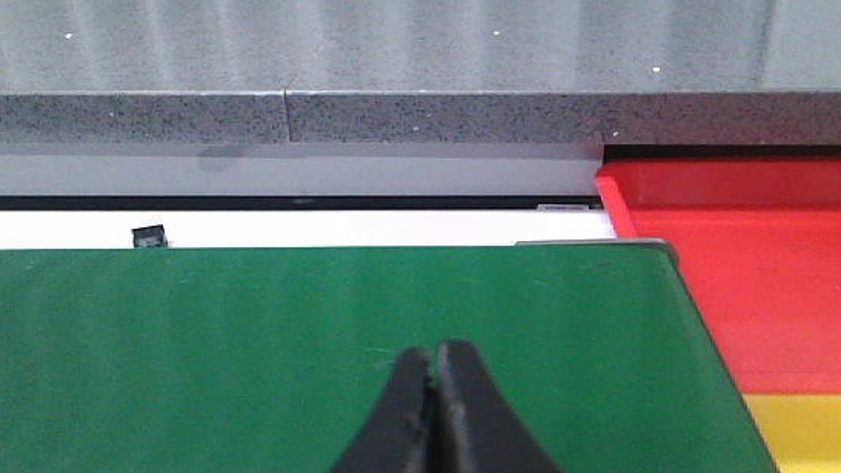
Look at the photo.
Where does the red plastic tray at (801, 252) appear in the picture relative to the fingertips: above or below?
The red plastic tray at (801, 252) appears above the fingertips in the picture.
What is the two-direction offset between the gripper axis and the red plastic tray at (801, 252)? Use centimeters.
The gripper should go 23.3 cm to the right and 13.4 cm down.
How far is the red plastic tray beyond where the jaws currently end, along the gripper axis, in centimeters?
Close to 35.0 cm.
